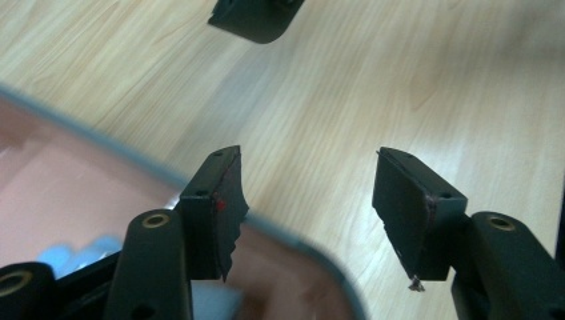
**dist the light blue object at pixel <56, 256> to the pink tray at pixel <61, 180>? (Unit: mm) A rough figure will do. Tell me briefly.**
53 millimeters or so.

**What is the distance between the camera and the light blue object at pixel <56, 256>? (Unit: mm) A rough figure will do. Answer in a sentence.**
It's 186 millimeters away.

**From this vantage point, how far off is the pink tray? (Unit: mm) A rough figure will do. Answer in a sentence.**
I'd say 205 millimeters.

